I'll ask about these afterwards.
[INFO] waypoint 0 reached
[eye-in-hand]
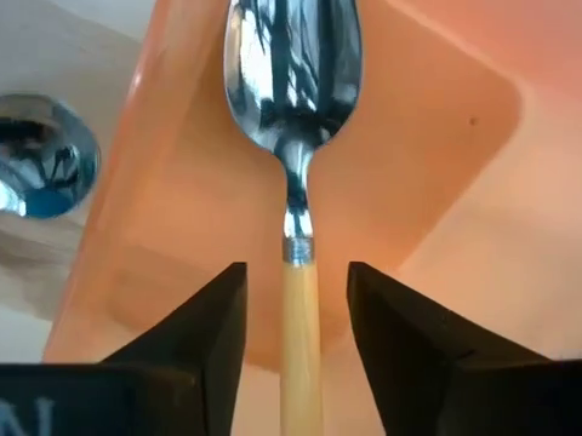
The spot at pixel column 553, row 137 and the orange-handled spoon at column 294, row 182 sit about 10.4 cm from each other.
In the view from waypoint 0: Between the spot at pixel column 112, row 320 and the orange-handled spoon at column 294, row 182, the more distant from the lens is the spot at pixel column 112, row 320.
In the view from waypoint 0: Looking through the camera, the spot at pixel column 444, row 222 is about 16.7 cm away.
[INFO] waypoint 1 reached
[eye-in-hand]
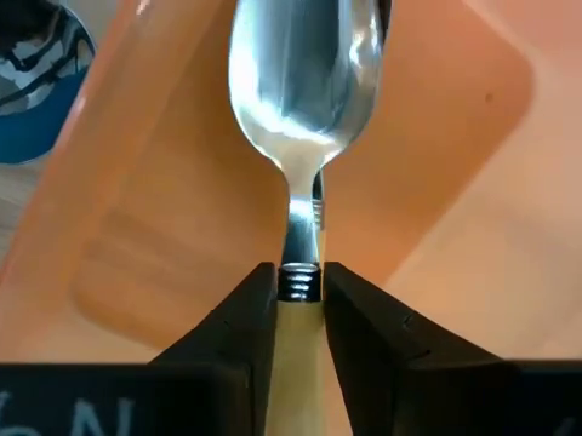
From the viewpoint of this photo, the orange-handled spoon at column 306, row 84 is 9.8 cm away.
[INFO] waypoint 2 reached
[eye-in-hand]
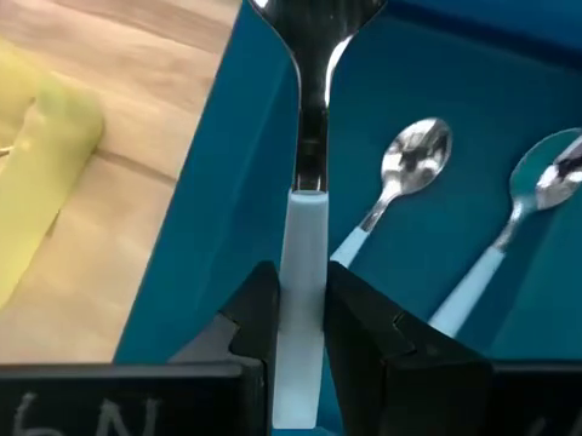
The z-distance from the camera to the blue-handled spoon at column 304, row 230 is 9.1 cm.
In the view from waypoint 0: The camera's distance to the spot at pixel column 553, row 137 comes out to 15.2 cm.
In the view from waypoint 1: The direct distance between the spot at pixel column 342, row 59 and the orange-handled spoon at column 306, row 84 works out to 1.1 cm.
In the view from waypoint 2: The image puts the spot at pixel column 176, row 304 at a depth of 22.1 cm.
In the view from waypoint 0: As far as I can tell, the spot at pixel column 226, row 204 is 15.1 cm from the camera.
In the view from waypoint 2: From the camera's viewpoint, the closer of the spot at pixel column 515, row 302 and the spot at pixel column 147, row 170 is the spot at pixel column 515, row 302.
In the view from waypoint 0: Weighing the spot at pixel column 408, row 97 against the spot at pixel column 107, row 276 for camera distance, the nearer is the spot at pixel column 408, row 97.
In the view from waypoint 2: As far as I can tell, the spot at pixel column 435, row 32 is 21.5 cm from the camera.
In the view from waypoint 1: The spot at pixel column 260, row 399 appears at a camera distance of 7.1 cm.
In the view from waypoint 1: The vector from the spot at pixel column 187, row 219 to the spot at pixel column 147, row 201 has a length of 1.5 cm.
